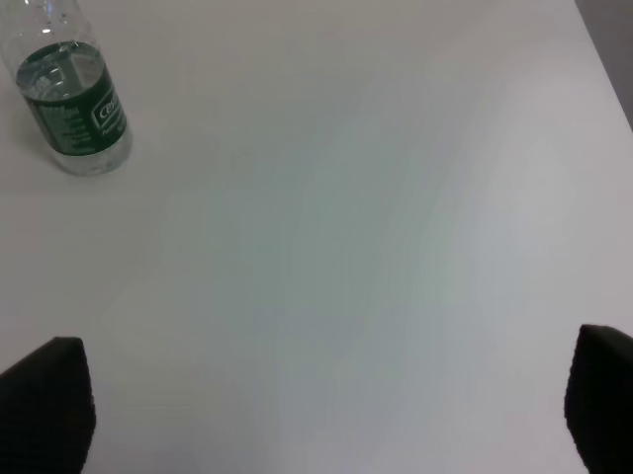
(1) Which way is the bottle at [51, 54] from the gripper, left or right? Tell me briefly.
Solution: The bottle at [51, 54]? left.
(2) Approach-axis distance from fingertips to the bottle at [51, 54], please. Tell me briefly.
Solution: Still 288 millimetres.
(3) How far should the fingers shift up or down, in the wrist frame, to be in line with the bottle at [51, 54]? Tell me briefly.
Solution: Offset is 38 millimetres up.
